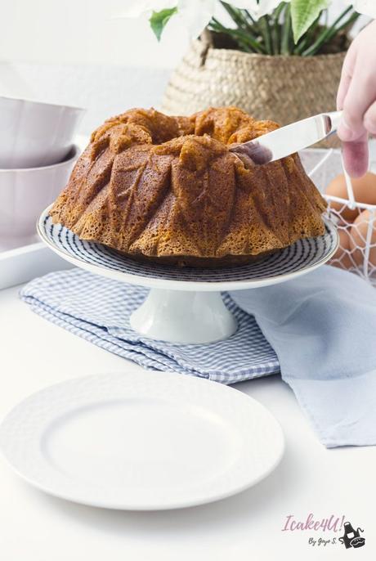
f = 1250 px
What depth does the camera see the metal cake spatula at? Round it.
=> 44 inches
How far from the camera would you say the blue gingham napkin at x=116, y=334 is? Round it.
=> 46 inches
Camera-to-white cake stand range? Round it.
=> 43 inches
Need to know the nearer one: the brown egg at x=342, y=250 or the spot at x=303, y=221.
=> The spot at x=303, y=221
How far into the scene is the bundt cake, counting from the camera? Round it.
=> 44 inches
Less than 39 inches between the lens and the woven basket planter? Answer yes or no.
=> No
